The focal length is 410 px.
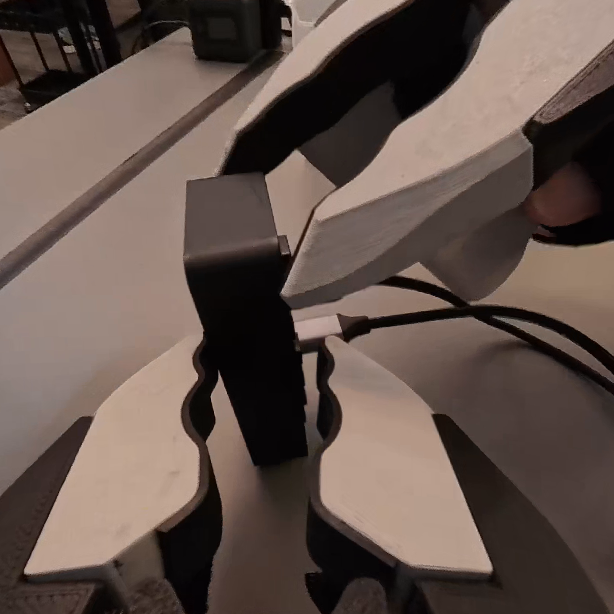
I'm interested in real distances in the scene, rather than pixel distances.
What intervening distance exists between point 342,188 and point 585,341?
184mm

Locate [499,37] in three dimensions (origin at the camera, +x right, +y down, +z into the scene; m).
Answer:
(0.038, -0.052, 0.096)

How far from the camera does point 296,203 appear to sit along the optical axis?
318mm

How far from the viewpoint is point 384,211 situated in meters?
0.09

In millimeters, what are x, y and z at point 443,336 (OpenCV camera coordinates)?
(72, 18, 229)

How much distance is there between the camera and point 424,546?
0.06 m

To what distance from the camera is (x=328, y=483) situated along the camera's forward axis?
0.07 meters

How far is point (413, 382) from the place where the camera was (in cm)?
20.6

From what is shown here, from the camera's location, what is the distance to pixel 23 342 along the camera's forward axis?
216 mm

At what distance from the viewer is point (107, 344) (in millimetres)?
217

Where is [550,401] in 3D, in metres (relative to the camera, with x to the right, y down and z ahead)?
(0.114, 0.047, 0.201)

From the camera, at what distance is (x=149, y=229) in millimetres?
293

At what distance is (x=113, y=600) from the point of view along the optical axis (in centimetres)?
5.5
